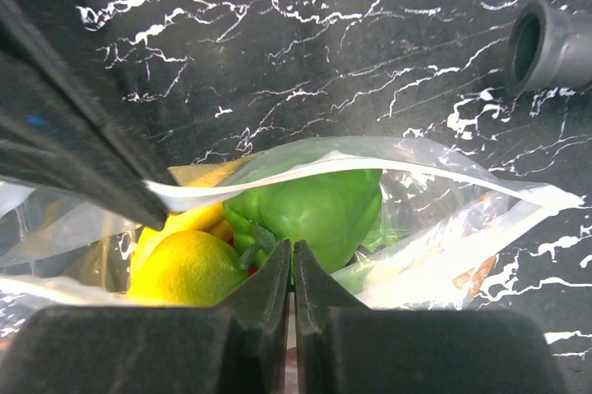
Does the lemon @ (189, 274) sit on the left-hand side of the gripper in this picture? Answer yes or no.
Yes.
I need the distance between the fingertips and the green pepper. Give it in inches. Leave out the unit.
0.9
